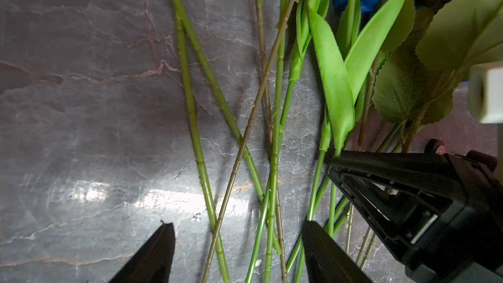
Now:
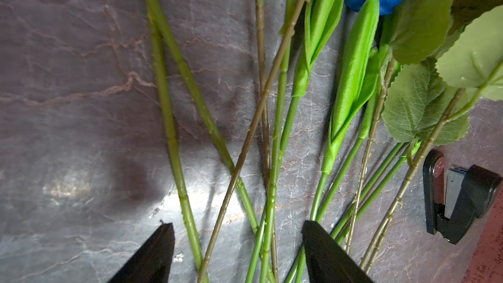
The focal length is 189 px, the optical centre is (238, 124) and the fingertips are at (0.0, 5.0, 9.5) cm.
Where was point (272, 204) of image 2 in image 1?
[275, 172]
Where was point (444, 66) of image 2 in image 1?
[422, 52]
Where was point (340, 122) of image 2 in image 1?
[332, 103]
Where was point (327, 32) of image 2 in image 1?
[315, 26]
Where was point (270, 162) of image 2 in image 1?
[272, 137]
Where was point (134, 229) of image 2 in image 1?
[162, 188]
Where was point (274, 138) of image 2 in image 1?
[274, 114]
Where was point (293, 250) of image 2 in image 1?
[298, 224]
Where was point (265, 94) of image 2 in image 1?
[265, 76]
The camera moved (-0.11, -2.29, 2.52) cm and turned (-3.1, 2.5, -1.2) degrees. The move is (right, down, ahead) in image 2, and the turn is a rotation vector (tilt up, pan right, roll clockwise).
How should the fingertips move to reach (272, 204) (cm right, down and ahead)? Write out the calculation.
In image 1: (275, 172)
Lens distortion: small
Without the rotation = (275, 172) rotated by (3.1, -2.5, 1.2) degrees = (265, 162)
Shift in y = 162 - 204 = -42 px
Pixels from centre = 162 - 124 = 38 px
Depth = (focal length * move down - pixels from centre * move ahead) / shift = (189 * (-2.29) - 38 * 2.52) / (-42) = (-432.81 - 95.76) / (-42) = -528.57 / (-42) = 12.6 cm
Right of the camera ~ 2.2 cm
Down from the camera ~ 5.0 cm
Offset = (right, down, depth) - fingertips = (2.2, 5.0, 12.6) - (0.0, 5.0, 9.5) = (2.2, 0.0, 3.1) cm
Between the fingers? no
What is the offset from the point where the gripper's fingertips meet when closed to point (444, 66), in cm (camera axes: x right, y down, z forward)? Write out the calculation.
In image 1: (422, 52)
Lens distortion: small
Without the rotation = (422, 52) rotated by (3.1, -2.5, 1.2) degrees = (412, 47)
Shift in x = 412 - 444 = -32 px
Pixels from centre = 412 - 238 = 174 px
Depth = (focal length * move right - pixels from centre * move ahead) / shift = (189 * (-0.11) - 174 * 2.52) / (-32) = (-20.79 - 438.48) / (-32) = -459.27 / (-32) = 14.4 cm
Right of the camera ~ 15.7 cm
Down from the camera ~ -4.2 cm
Offset = (right, down, depth) - fingertips = (15.7, -4.2, 14.4) - (0.0, 5.0, 9.5) = (15.7, -9.2, 4.9) cm
Between the fingers? no
